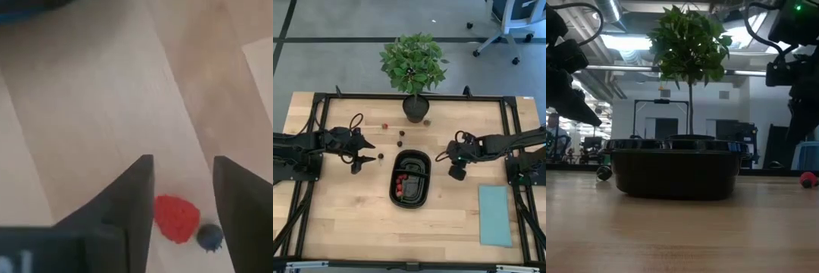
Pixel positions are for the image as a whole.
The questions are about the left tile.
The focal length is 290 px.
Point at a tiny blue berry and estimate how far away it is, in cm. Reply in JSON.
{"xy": [209, 236], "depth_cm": 16.3}
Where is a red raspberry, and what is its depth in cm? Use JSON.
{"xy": [176, 218], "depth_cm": 15.6}
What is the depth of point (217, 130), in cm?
17.8
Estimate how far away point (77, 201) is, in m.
0.164
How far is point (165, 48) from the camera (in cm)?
17.8
